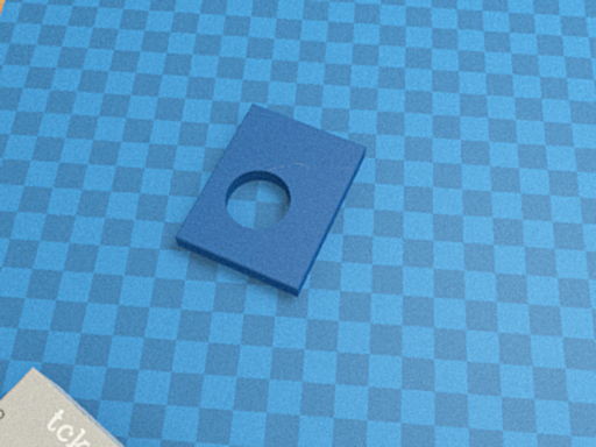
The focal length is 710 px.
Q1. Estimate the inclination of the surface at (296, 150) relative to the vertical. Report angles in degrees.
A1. ~90°

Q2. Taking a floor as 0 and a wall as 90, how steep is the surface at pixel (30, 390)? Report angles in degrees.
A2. ~0°

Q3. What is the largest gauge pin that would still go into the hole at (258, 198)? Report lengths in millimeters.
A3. ~26 millimetres

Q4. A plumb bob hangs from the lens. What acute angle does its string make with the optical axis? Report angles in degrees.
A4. ~25°

